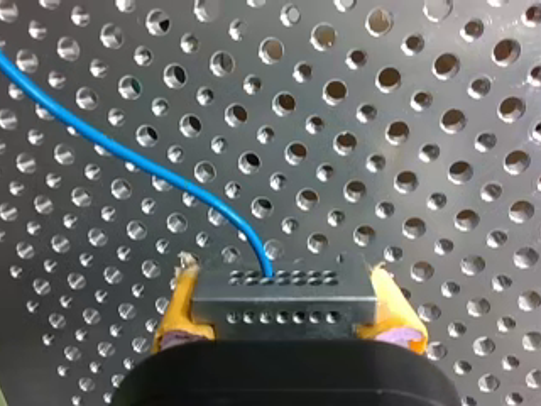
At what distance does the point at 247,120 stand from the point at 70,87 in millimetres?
75

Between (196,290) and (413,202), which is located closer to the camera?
(196,290)

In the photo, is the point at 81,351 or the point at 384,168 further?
the point at 81,351

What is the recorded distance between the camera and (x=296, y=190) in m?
0.210

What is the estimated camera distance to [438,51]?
7.19 inches

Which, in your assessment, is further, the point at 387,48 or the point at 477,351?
the point at 477,351

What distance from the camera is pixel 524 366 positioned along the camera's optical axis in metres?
0.220

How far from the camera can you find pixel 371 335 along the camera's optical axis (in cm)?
11.1

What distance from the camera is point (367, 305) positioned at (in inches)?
4.24

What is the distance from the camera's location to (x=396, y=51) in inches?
7.30

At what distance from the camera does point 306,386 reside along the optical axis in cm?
7.5

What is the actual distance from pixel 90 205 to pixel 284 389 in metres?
0.179

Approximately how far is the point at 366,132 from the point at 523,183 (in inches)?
2.45

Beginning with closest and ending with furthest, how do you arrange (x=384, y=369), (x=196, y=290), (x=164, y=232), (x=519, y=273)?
(x=384, y=369), (x=196, y=290), (x=519, y=273), (x=164, y=232)

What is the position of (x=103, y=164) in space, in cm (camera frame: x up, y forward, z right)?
(1.6, 22.3, -7.2)

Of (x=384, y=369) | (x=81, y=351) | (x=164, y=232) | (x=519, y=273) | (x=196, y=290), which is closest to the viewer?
(x=384, y=369)

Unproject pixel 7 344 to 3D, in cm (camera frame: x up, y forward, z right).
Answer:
(-7.5, 27.1, -14.0)

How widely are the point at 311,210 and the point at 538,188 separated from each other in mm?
87

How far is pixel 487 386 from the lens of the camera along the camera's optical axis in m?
0.229

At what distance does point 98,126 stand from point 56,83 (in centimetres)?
2.4

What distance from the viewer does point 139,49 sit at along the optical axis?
202 millimetres

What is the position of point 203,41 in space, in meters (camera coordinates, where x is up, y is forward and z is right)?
(0.061, 0.196, -0.025)

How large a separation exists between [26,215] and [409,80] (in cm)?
18.0
